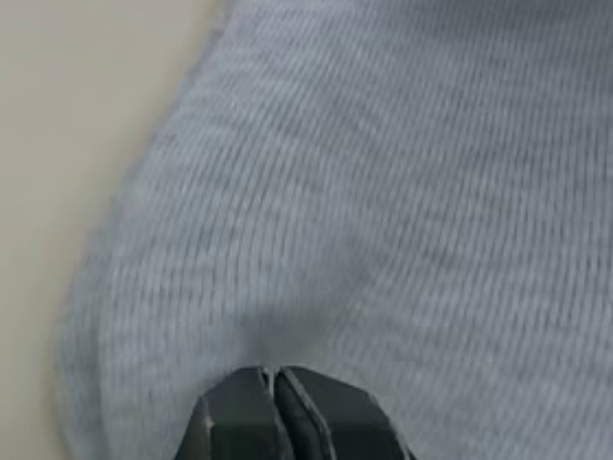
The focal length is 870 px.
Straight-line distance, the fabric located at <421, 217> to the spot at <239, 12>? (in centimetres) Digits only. 4.4
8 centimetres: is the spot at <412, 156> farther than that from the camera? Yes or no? Yes
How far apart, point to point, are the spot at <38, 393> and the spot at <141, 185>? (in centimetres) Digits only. 3.0
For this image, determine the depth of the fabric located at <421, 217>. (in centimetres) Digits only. 12.2
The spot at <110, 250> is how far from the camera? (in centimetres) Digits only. 10.7
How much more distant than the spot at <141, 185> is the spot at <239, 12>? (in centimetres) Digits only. 2.5
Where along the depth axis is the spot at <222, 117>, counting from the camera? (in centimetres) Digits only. 11.8
